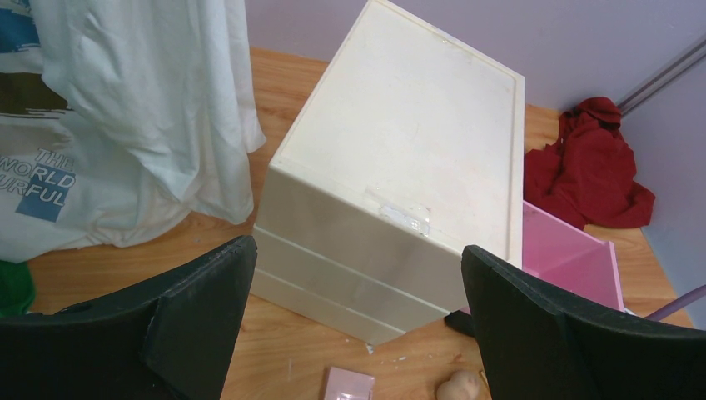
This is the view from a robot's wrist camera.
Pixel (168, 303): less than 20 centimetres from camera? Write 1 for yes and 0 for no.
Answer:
1
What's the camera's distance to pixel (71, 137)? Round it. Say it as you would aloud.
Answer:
Thirty-four centimetres
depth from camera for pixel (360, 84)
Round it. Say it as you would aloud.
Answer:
Twenty-seven centimetres
